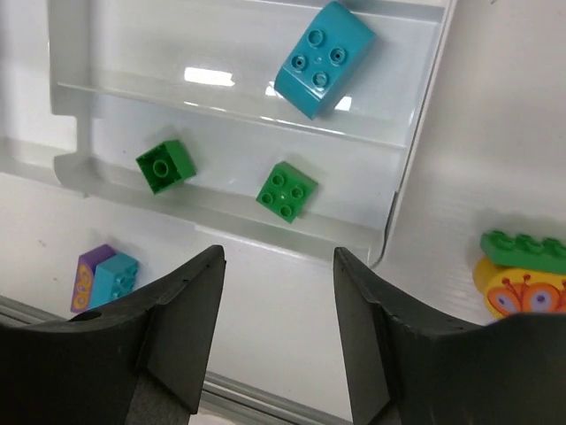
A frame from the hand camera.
### If someone viewed this photo upside down, would the purple lego at (89, 260) look higher than the cyan lego at (337, 42) to them?
yes

### If the photo were rotated 90 degrees clockwise, which would be further left: the cyan lego at (337, 42) or the purple lego at (89, 260)?
the purple lego

### Turned upside down by a half turn, would the image show the purple lego at (89, 260) in its right half?
yes

### Splitting the image down the middle and listing items per half, on which half's list, left or right, does the green brick at (522, 251) not appear?
left

### If they were matching objects, which would take up more pixels in this wrist-camera shot, the purple lego at (89, 260) or the cyan lego at (337, 42)?
the cyan lego

### Of the green lego at (287, 189) and the purple lego at (89, 260), how many sit further right in the photo than the purple lego at (89, 260): one or none?
one

